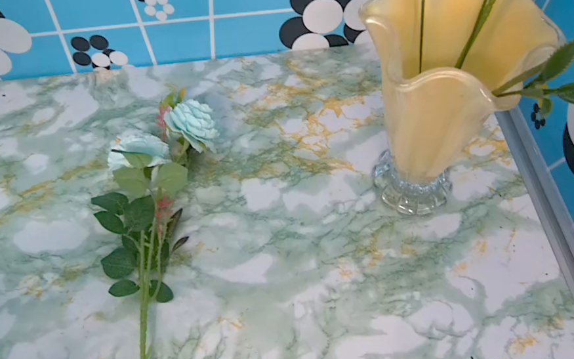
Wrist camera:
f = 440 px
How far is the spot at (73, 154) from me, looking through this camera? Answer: 56.4cm.
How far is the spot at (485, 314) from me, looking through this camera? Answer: 45.5cm.
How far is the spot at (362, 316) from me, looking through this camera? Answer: 45.7cm.
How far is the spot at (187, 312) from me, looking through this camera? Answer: 46.2cm.
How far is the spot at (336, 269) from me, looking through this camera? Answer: 48.1cm.
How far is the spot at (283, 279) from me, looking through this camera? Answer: 47.7cm.
